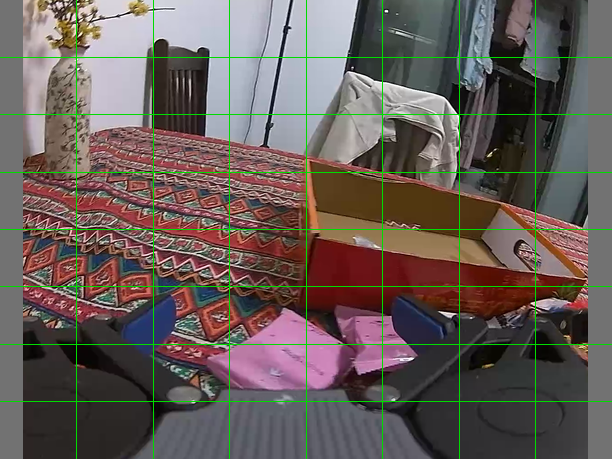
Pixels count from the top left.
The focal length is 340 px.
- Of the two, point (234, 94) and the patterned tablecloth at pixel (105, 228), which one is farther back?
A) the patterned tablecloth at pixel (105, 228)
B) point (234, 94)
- B)
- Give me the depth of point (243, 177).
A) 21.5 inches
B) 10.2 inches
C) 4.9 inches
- A)
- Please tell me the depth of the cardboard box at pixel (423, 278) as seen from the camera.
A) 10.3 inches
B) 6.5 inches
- A)
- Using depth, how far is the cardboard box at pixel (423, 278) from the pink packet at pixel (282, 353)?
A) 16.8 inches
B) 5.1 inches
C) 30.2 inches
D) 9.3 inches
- B)
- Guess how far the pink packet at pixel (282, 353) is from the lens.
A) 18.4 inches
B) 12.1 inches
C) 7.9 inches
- C)
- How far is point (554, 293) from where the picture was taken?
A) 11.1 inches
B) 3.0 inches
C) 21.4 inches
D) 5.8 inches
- A)
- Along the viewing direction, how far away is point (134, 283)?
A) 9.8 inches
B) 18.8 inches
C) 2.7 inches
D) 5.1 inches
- A)
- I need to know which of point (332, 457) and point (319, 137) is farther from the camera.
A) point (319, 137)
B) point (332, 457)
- A)
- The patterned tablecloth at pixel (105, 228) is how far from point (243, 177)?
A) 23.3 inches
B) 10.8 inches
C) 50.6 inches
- B)
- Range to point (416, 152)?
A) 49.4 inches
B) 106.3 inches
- A)
